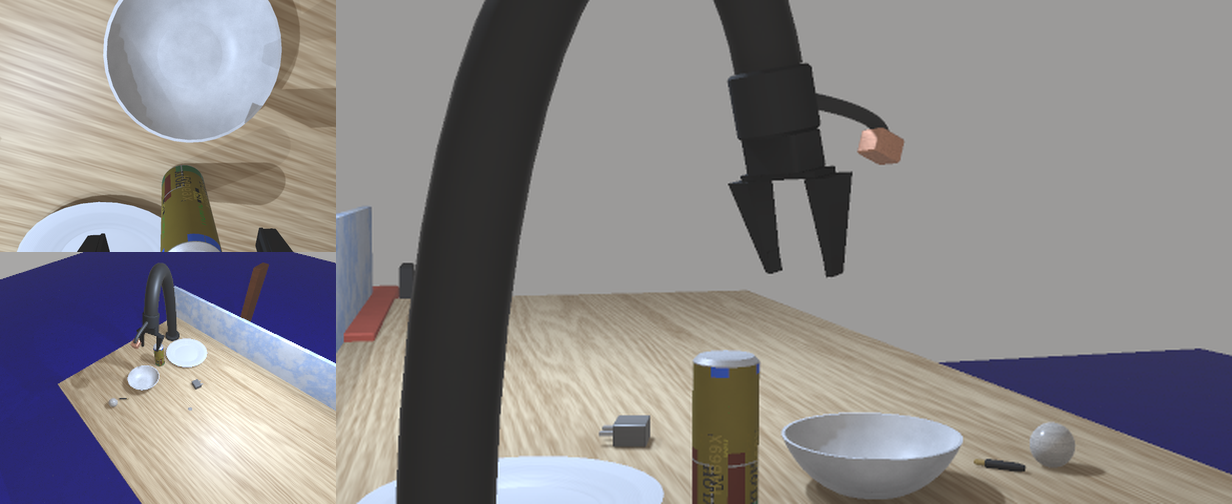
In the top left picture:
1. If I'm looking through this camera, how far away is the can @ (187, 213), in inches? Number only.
9.4
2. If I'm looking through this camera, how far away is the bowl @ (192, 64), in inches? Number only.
11.1
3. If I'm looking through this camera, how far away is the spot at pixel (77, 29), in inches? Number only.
10.8
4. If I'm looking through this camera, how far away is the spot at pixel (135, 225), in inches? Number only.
13.6
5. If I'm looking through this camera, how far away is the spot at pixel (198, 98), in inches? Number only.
11.5
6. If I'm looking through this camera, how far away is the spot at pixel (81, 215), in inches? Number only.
13.2
